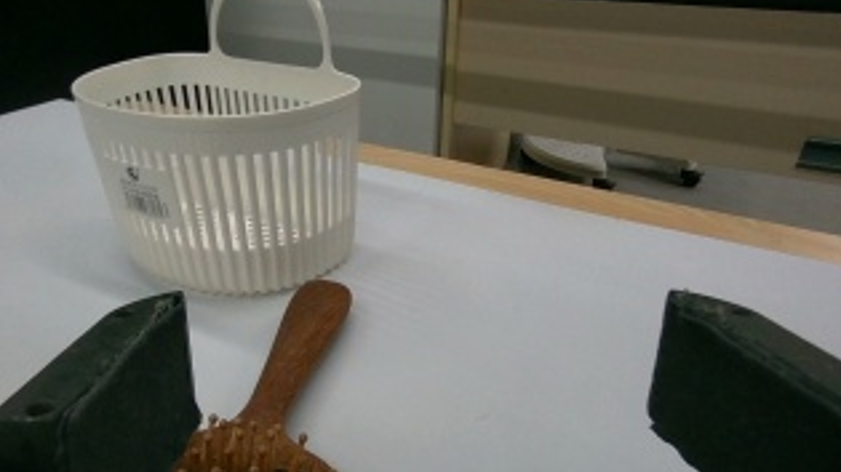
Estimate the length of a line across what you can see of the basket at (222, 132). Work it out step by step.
True size ≈ 15.0 cm
Opposite edges: (111, 204), (359, 80)
Size in pixels = √((359 - 111)² + (204 - 80)²) = 277 px
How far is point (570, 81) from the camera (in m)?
1.357
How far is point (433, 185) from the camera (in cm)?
45.1
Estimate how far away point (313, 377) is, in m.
0.264
